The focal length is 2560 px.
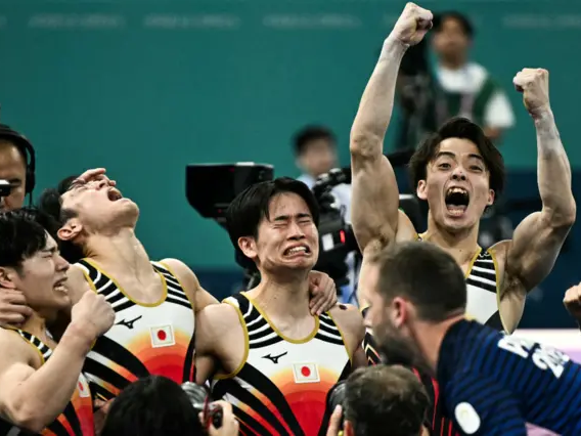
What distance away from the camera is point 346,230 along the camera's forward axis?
12376 millimetres

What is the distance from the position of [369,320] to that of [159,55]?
1390cm

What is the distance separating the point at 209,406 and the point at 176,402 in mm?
609

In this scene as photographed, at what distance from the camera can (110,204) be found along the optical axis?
992 cm

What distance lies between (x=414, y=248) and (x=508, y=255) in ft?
9.21

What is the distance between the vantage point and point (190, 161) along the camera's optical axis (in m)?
21.3

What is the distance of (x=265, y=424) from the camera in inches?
360

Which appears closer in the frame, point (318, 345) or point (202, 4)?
point (318, 345)

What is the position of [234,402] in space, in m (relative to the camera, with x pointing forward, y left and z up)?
(9.17, 0.20, -0.66)

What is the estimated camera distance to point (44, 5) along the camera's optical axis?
2129 cm

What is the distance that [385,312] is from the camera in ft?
24.4

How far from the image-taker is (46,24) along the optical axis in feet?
70.0

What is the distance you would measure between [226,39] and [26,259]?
12.7 m

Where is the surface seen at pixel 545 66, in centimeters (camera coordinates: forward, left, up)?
(2146, -214, 128)

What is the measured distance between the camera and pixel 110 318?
8.35m

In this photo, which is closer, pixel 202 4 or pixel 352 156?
pixel 352 156

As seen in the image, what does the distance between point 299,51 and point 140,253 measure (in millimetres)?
11729

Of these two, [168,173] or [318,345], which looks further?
[168,173]

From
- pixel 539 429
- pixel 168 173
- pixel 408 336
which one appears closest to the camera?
pixel 408 336

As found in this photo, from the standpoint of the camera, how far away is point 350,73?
21.6 metres

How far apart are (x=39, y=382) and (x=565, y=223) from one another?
2.85 metres

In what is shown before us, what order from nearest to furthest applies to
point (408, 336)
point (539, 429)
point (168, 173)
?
point (408, 336) < point (539, 429) < point (168, 173)

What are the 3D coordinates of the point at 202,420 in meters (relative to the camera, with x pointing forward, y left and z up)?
(7.38, 0.26, -0.58)
